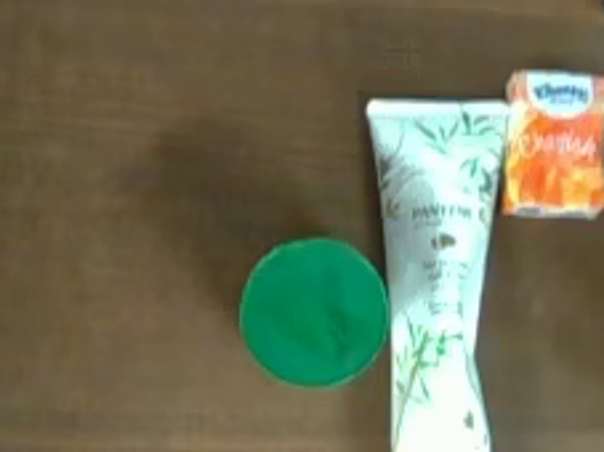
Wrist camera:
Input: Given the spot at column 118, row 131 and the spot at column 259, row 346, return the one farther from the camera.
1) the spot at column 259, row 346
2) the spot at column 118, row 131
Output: 2)
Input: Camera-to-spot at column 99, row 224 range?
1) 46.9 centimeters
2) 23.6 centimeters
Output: 1)
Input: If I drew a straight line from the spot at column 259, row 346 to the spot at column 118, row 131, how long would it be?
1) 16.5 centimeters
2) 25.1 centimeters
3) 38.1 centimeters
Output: 1)
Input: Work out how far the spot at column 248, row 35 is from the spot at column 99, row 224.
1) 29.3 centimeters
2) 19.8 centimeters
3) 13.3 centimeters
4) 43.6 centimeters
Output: 3)
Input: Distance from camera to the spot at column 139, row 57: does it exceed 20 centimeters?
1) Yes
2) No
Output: 1)
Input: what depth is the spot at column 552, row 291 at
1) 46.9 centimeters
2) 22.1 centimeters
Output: 1)
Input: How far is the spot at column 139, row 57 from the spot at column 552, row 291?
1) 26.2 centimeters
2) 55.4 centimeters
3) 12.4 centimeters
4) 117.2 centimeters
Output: 1)
